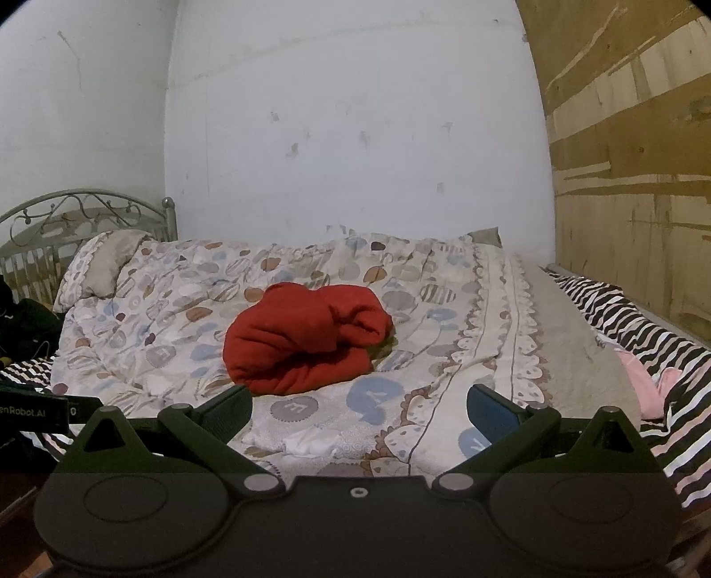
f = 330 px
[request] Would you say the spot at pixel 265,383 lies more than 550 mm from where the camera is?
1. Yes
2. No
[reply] 2. No
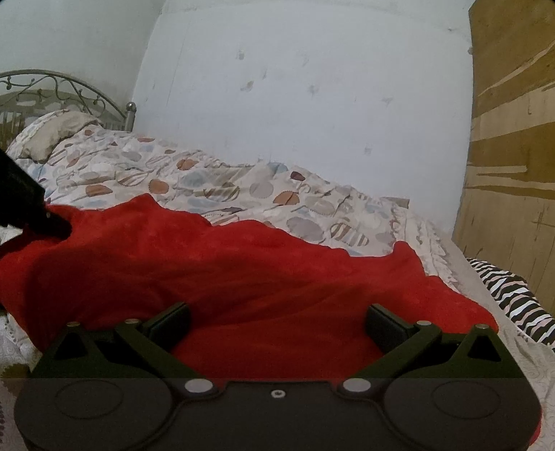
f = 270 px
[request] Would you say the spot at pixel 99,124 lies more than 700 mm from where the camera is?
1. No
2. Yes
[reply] 2. Yes
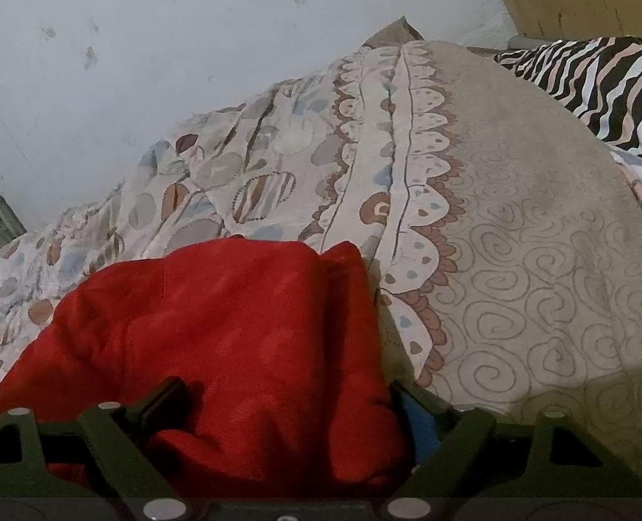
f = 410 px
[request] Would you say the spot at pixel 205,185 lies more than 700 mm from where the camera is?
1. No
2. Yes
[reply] 1. No
